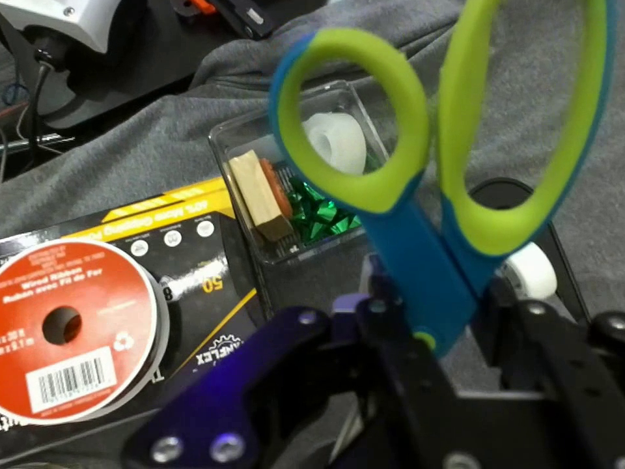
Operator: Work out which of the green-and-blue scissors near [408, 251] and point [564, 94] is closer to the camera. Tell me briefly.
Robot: The green-and-blue scissors near [408, 251] is nearer the lens.
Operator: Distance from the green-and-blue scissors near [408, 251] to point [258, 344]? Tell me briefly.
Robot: The distance is about 4.9cm.
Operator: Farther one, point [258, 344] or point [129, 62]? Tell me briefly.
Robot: It's point [129, 62].
